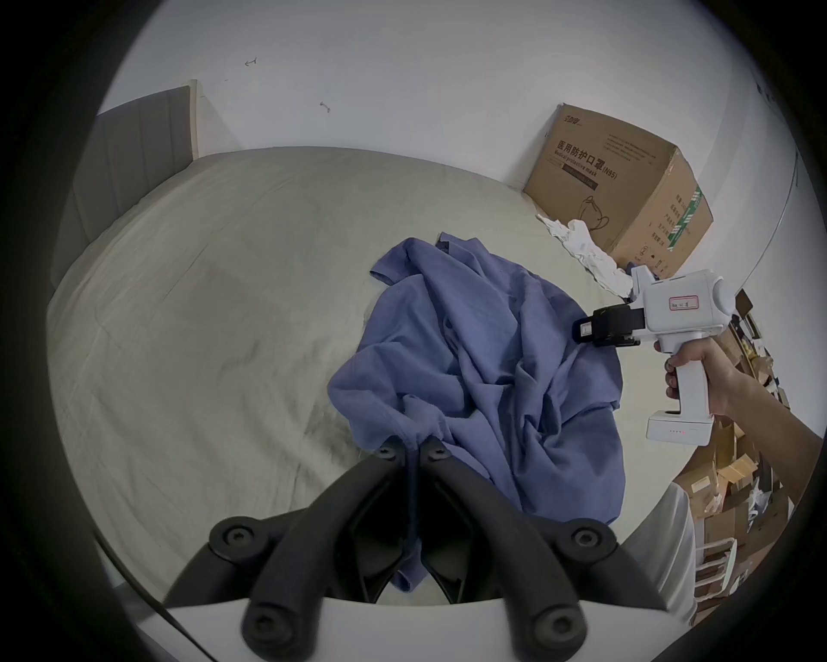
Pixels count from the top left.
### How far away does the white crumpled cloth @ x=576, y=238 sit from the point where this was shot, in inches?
Somewhere near 23.9 inches.

